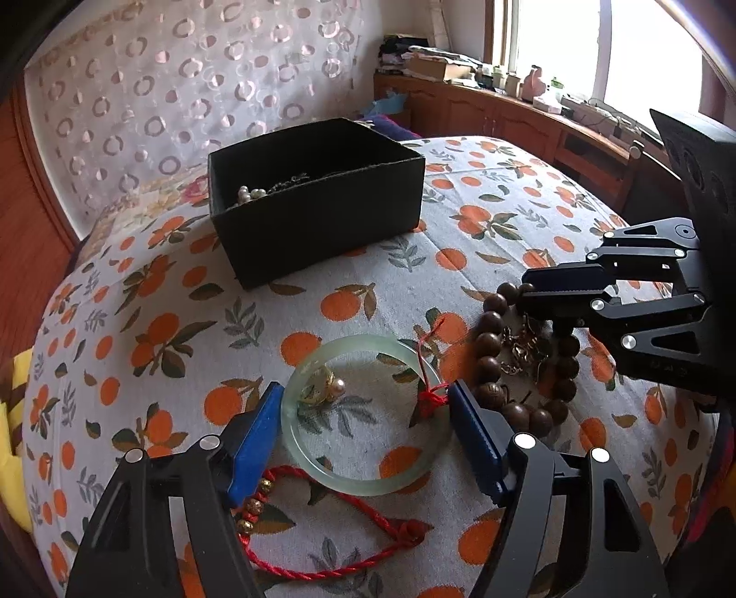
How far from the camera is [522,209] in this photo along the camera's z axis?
22.1 centimetres

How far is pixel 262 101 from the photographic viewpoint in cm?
142.3

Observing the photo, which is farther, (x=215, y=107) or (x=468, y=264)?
(x=215, y=107)

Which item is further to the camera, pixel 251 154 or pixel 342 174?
pixel 251 154

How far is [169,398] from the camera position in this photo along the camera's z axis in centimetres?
12.1

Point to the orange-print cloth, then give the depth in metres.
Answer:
(413, 285), 0.165 metres

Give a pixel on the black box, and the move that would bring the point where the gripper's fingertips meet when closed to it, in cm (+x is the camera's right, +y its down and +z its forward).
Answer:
[317,230], offset (-2.8, -8.2, 2.6)

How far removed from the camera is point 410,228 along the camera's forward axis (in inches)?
7.60

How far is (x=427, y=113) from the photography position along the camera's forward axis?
4.735ft

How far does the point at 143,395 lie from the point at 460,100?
5.749ft

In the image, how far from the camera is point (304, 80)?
56.20 inches

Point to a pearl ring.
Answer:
(328, 386)

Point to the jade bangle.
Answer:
(363, 413)

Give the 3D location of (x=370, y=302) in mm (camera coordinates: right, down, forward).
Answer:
(1, -6, 157)

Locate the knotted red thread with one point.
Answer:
(432, 397)

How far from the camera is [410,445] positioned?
0.361 ft

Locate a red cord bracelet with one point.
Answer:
(322, 551)

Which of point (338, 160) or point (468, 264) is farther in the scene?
point (338, 160)

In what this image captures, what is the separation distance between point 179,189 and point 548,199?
120.3 centimetres

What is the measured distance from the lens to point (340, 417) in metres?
0.119

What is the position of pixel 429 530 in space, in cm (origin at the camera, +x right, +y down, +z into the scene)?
(2.5, 8.7, 8.7)

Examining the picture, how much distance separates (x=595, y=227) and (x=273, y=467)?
1.102 ft

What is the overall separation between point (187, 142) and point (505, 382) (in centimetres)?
211.7
